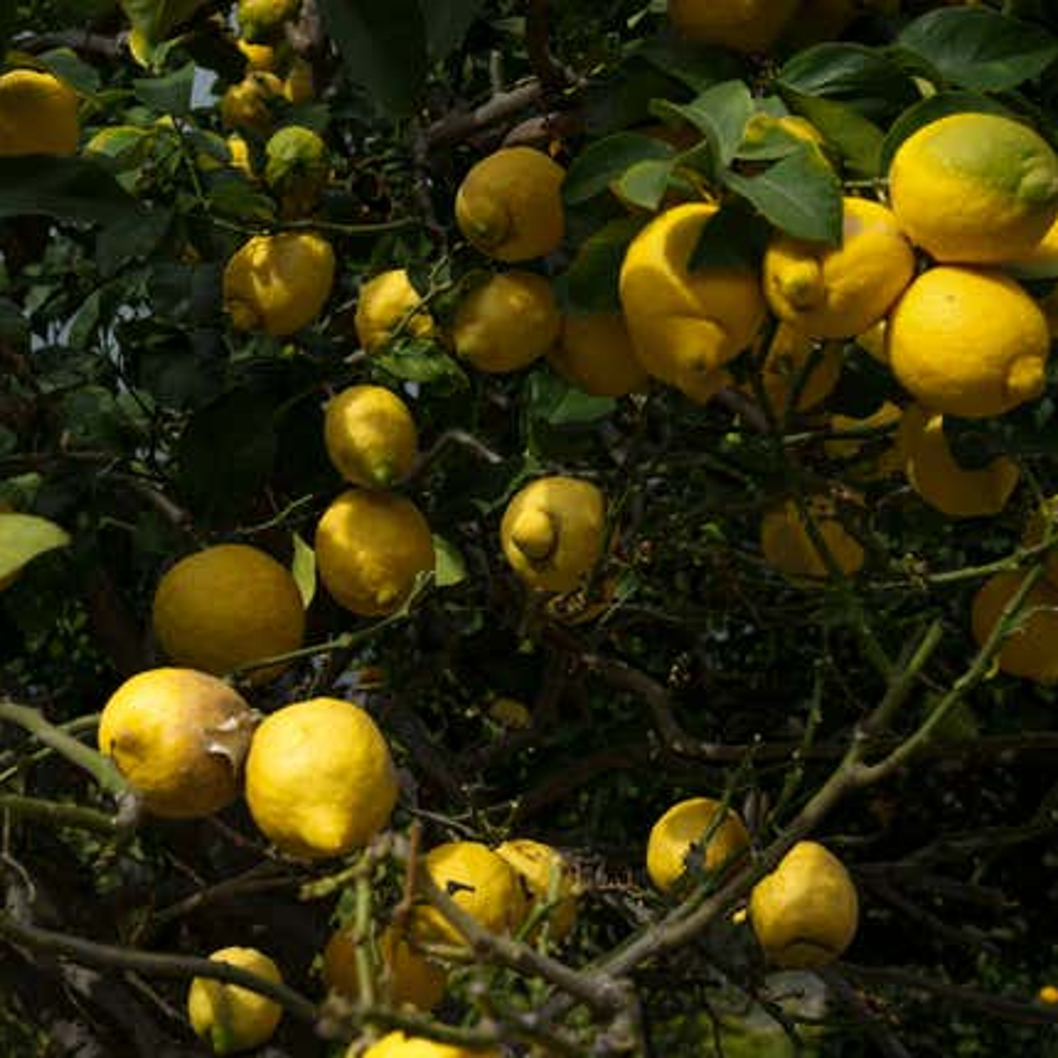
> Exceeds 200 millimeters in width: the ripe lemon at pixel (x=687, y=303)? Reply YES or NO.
NO
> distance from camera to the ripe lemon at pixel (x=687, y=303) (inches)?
51.6
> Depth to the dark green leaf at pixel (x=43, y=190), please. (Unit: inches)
53.5
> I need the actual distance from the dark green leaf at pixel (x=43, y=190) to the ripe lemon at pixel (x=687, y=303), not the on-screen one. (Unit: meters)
0.323
